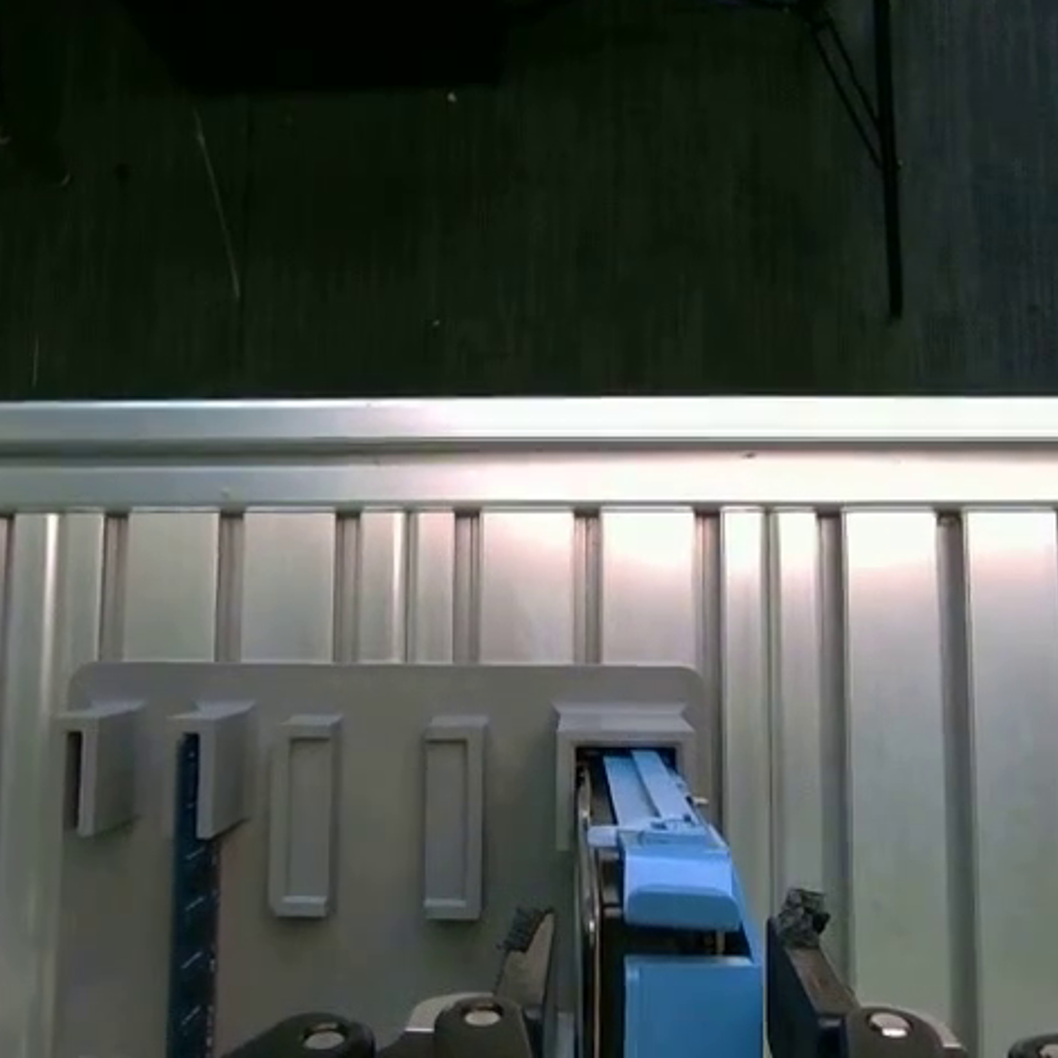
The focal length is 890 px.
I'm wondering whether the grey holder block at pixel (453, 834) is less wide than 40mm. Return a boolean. True
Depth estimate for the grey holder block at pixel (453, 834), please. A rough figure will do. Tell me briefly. About 272mm.
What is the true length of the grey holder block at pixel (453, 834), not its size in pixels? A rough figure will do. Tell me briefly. 61mm end to end.
